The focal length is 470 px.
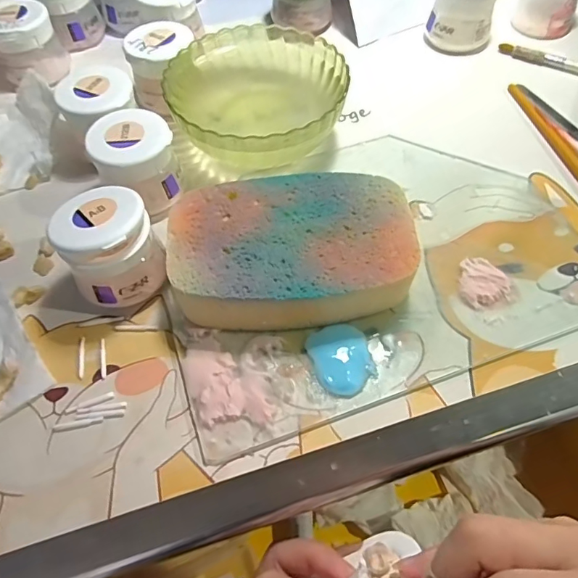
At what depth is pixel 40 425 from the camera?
24.1cm

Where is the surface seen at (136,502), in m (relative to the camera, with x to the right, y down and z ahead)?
(-0.072, 0.102, 0.220)

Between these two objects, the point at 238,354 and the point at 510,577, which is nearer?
the point at 510,577

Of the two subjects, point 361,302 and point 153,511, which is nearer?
point 153,511

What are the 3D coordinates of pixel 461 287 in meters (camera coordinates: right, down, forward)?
(0.102, -0.001, 0.277)

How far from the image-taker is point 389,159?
0.338 m

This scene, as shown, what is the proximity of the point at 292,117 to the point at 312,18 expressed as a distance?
0.141 metres

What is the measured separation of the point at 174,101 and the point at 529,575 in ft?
1.067

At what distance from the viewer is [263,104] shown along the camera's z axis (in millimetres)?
349

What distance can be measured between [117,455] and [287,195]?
0.168 metres

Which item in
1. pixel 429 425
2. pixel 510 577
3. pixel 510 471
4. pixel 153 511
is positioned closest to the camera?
pixel 510 577

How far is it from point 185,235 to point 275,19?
276 millimetres

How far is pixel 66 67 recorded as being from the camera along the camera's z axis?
0.403 m

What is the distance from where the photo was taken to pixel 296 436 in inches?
9.24

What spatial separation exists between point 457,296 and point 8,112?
0.370 metres

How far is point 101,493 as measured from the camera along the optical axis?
0.222m

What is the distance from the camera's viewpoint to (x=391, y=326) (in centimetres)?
26.6

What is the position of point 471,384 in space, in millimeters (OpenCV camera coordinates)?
(98, 51, 249)

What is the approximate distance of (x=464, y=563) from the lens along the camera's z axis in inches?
6.73

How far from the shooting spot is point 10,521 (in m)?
0.216

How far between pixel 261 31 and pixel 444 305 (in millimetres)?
243

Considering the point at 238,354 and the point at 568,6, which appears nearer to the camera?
the point at 238,354

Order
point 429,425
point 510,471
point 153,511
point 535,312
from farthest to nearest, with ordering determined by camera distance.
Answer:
point 510,471 > point 535,312 > point 429,425 > point 153,511
